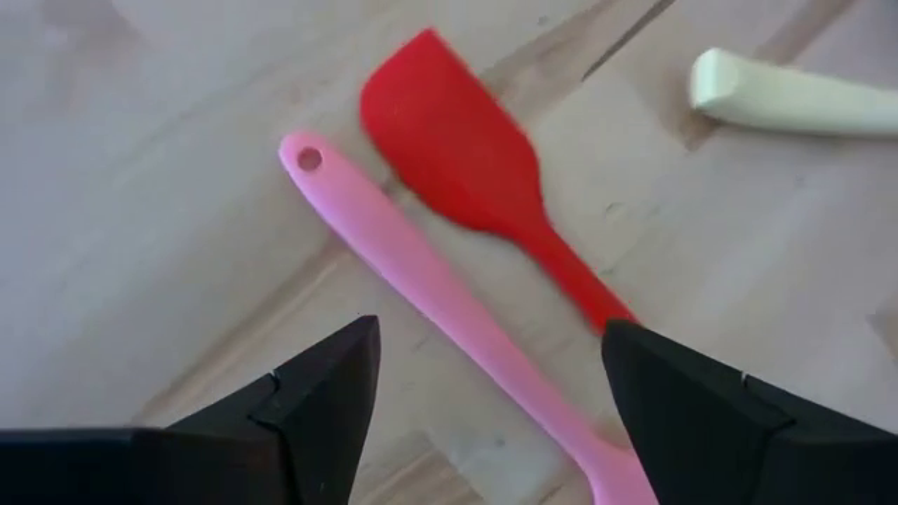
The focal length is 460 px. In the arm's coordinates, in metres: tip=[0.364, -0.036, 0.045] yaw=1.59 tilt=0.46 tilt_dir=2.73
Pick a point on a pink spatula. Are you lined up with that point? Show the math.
Pink spatula: pixel (420, 281)
Spot straight below the gripper: (464, 325)
Error right in the image ≈ -0.014 m
Error up in the image ≈ 0.013 m
Image right, in the arm's axes = (cos(yaw), sin(yaw)) = (cos(1.59), sin(1.59)) = (-0.019, 1.000)
Image up, in the arm's axes = (-sin(yaw), cos(yaw)) = (-1.000, -0.019)
Move = error right × image right + error up × image up = -0.014 × (-0.019, 1.000) + 0.013 × (-1.000, -0.019) = (-0.013, -0.014) m
New position = tip + move = (0.364, -0.036) + (-0.013, -0.014) = (0.351, -0.050) m
Distance to move = √((-0.013)² + (-0.014)²) = 0.019 m
Lined up (within 0.02 m)? 0.019 < 0.02, so yes
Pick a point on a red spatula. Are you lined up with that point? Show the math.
Red spatula: pixel (470, 177)
Spot straight below the gripper: (464, 325)
Error right in the image ≈ 0.001 m
Error up in the image ≈ 0.045 m
Image right, in the arm's axes = (cos(yaw), sin(yaw)) = (cos(1.59), sin(1.59)) = (-0.019, 1.000)
Image up, in the arm's axes = (-sin(yaw), cos(yaw)) = (-1.000, -0.019)
Move = error right × image right + error up × image up = 0.001 × (-0.019, 1.000) + 0.045 × (-1.000, -0.019) = (-0.045, 0.000) m
New position = tip + move = (0.364, -0.036) + (-0.045, 0.000) = (0.319, -0.036) m
Distance to move = √((-0.045)² + 0.000²) = 0.045 m
Lined up (within 0.02 m)? 0.045 ≥ 0.02, so no
